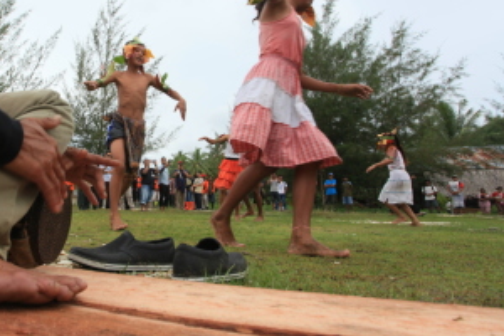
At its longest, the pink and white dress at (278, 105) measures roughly 0.72 m.
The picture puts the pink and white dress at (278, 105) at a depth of 4.17 m.
